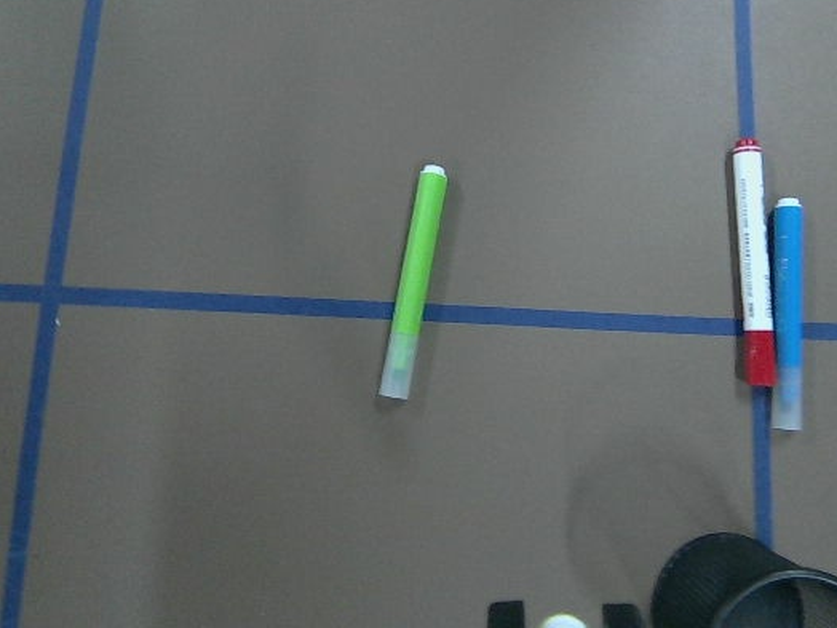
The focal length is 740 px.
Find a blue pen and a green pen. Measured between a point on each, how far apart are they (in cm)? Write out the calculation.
Blue pen: at (788, 219), depth ≈ 43.3 cm
Green pen: at (408, 312), depth ≈ 41.1 cm
Offset across the image ≈ 22.5 cm
Depth offset = 43.3 - 41.1 = 2.2 cm
Total distance = sqrt(offset across the image^2 + depth offset^2) = sqrt(22.5^2 + 2.2^2) = 22.6 cm
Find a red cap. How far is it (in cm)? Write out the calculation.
Location: (759, 341)
Edges: (758, 330), (761, 385)
Span in the image = sqrt((761 - 758)^2 + (385 - 330)^2) = 55 px
Actual span ≈ 3.0 cm
Depth = focal length * actual span / span in the image = 740 * 3.0 / 55 = 40.4 cm
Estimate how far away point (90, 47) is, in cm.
44.1
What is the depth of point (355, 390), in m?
0.414
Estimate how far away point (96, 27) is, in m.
0.444
